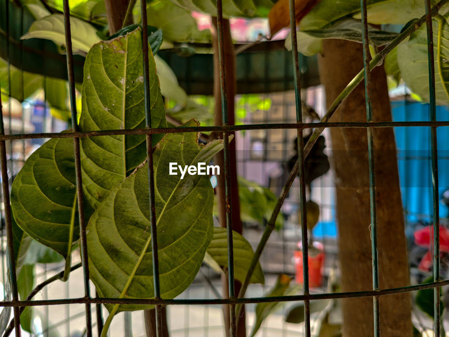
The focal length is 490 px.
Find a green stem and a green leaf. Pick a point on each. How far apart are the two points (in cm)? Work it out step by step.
Green stem: pixel (69, 242), depth: about 39.3 cm
Green leaf: pixel (173, 225), depth: about 36.0 cm
Difference in the image plane: about 8.7 cm
Depth difference = 39.3 - 36.0 = 3.3 cm
Distance = sqrt(difference in the image plane^2 + depth difference^2) = sqrt(8.7^2 + 3.3^2) = 9.3 cm
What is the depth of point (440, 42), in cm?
41.5
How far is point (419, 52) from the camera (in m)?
0.44
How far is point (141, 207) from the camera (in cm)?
35.8
